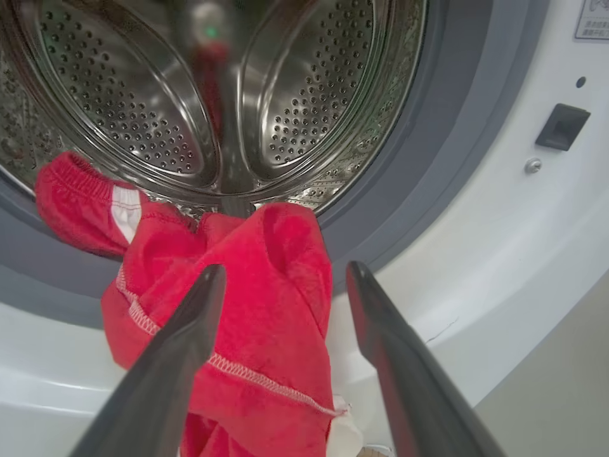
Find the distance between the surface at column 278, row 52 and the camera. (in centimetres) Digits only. 36.5
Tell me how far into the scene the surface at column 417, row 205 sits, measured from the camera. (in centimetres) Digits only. 16.7
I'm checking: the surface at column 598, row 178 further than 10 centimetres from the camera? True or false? True
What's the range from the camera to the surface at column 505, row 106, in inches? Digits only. 5.6
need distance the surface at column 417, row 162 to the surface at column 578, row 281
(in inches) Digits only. 5.7
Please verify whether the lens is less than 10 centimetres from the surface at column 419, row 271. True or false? False
